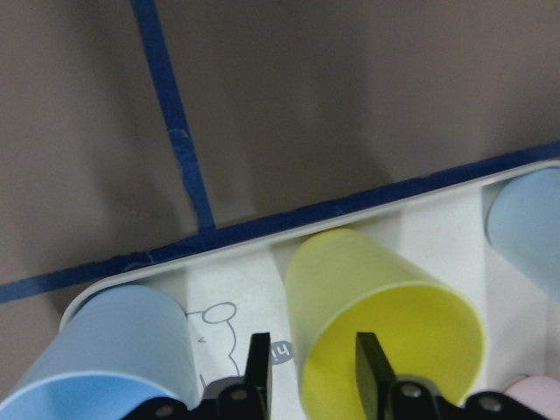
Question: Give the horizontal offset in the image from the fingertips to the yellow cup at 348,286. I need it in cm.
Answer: right 1.3

